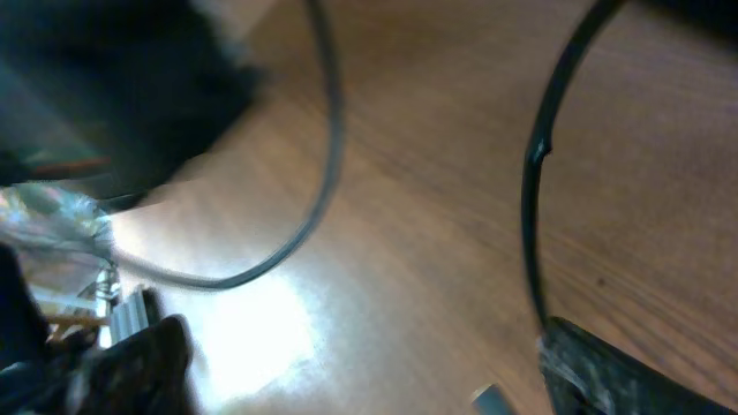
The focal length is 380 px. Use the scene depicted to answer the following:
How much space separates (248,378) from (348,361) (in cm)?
11.4

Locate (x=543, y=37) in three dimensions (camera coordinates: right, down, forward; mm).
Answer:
(168, -160, 352)

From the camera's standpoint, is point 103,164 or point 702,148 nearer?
point 103,164

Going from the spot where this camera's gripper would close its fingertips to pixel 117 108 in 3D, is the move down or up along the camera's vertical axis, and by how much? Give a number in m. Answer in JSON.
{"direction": "up", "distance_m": 0.051}

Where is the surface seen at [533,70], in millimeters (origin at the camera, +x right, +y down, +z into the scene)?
(153, -124, 341)

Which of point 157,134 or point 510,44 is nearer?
point 157,134

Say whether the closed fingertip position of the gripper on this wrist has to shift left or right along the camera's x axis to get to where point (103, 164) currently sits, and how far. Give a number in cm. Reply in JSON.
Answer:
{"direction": "left", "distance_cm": 4.7}

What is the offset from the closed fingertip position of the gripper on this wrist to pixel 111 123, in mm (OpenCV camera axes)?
(-43, -49, -32)

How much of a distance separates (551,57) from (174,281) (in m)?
0.50

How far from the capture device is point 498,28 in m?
0.39

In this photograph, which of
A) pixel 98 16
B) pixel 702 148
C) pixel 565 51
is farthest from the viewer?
pixel 565 51

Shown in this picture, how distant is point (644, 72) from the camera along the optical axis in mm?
286

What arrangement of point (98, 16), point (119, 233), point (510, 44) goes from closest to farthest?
point (98, 16) → point (510, 44) → point (119, 233)

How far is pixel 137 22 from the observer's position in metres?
0.07

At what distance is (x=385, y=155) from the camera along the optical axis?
15.37 inches

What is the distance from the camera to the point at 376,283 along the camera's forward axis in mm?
327

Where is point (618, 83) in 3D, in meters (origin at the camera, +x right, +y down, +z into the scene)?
(0.199, -0.097, 0.292)

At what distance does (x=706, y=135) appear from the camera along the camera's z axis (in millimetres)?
245

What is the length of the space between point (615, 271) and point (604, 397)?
20.4 centimetres

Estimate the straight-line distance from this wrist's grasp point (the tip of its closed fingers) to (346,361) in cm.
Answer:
23.3

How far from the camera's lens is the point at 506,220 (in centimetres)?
29.0

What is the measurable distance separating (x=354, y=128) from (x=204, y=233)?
0.25m

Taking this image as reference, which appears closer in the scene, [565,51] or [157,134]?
[157,134]

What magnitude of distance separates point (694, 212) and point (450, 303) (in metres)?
0.17

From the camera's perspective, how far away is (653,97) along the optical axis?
274 millimetres

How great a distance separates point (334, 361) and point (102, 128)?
0.29 metres

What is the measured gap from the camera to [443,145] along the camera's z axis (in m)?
0.36
